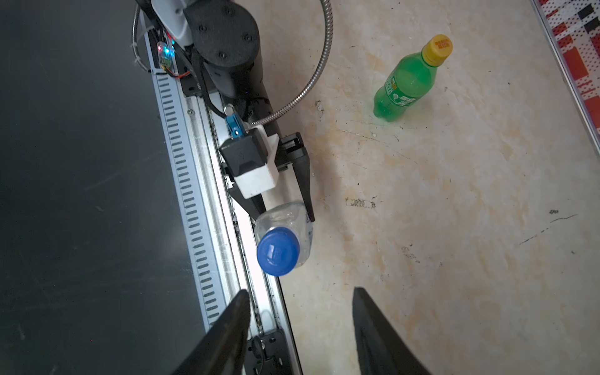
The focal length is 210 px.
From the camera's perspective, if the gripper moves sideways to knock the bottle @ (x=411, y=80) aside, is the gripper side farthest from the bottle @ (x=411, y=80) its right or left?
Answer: Left
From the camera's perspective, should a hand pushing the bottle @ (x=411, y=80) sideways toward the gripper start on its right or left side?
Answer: Right
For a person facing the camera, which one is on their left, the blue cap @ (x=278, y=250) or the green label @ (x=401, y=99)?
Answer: The green label
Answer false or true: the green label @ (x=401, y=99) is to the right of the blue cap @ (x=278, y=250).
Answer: True
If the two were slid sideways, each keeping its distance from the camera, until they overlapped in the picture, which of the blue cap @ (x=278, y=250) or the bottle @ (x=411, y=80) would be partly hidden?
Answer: The bottle
